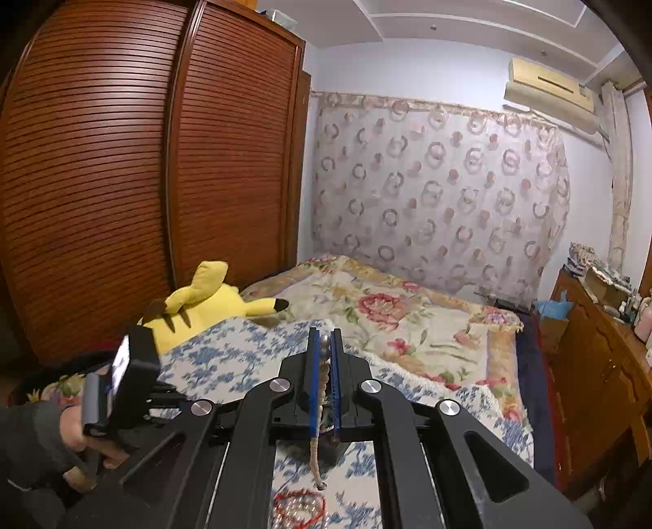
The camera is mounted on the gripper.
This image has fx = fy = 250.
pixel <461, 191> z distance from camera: 1.71 m
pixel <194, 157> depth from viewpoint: 0.79 m
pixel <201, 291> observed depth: 0.70 m
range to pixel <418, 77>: 1.53 m
